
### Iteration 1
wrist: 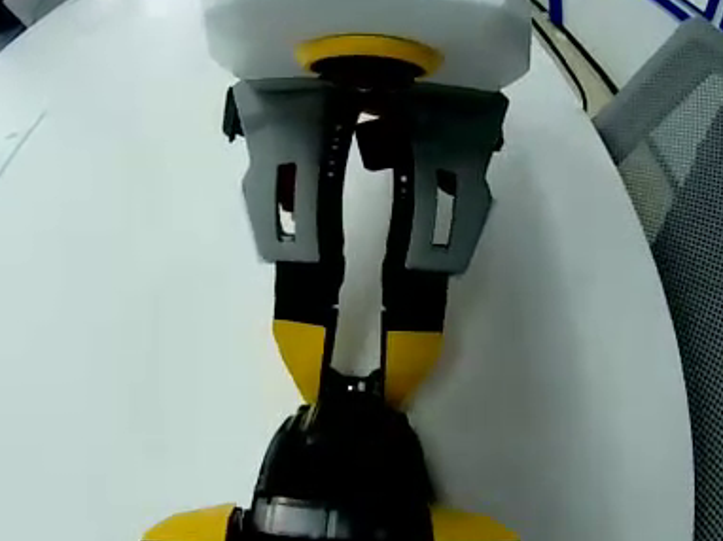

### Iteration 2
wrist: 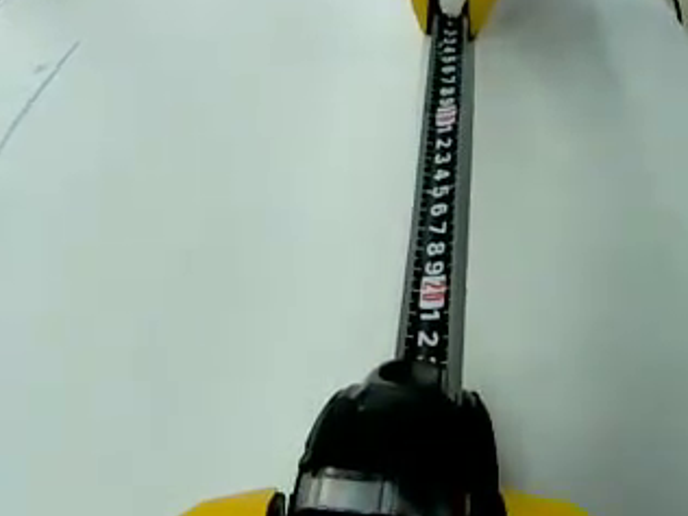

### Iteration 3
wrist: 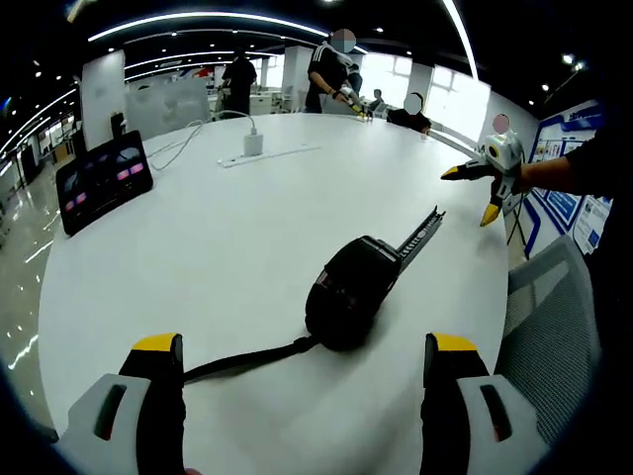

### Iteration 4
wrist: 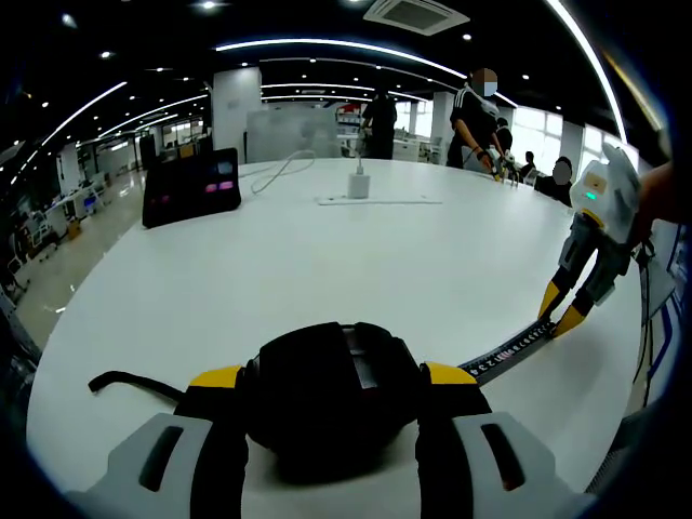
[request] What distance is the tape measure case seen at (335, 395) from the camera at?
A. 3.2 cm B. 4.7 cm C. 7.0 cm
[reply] C. 7.0 cm
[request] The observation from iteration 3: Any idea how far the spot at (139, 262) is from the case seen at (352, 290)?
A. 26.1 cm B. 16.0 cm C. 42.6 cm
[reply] A. 26.1 cm
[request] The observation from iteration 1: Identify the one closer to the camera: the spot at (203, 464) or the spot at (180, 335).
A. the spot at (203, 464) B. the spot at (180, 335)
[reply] A. the spot at (203, 464)
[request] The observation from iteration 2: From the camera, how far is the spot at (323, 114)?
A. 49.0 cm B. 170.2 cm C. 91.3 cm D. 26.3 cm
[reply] D. 26.3 cm
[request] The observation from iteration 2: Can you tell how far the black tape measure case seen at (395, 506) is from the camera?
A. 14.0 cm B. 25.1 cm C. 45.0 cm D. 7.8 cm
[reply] D. 7.8 cm
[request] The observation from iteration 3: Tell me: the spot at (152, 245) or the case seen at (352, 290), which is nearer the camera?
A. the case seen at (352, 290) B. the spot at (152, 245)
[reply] A. the case seen at (352, 290)
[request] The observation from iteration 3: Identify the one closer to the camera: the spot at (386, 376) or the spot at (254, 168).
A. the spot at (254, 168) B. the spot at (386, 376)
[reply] B. the spot at (386, 376)
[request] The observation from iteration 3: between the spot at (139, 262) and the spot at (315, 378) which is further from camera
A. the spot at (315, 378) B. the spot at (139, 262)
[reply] B. the spot at (139, 262)
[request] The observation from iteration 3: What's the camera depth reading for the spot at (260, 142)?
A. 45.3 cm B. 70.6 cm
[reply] A. 45.3 cm
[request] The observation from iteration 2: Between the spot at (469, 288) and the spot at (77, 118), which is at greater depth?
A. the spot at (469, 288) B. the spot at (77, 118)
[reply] B. the spot at (77, 118)
